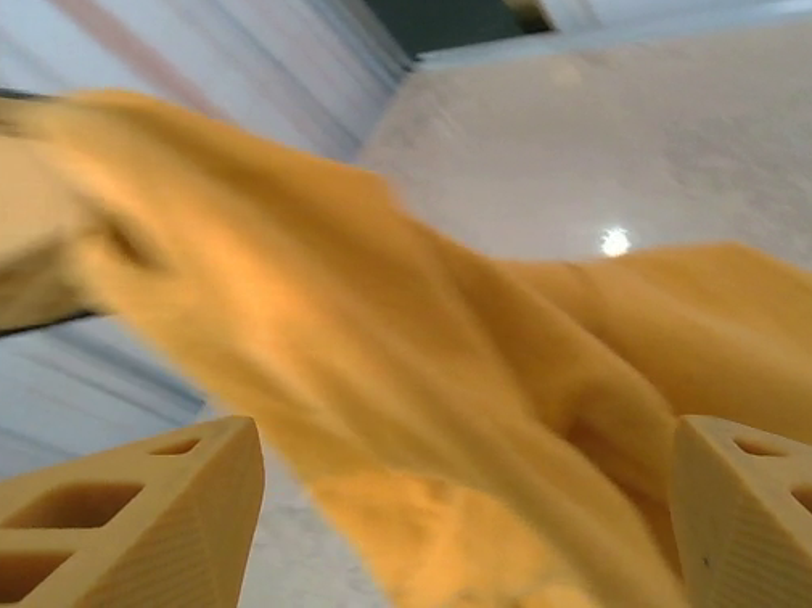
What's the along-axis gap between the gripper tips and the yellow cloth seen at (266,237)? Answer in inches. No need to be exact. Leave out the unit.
2

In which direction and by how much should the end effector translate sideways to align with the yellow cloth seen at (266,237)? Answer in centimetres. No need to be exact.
left by 4

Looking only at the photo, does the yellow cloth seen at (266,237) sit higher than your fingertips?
yes

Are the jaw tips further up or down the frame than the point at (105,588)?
up

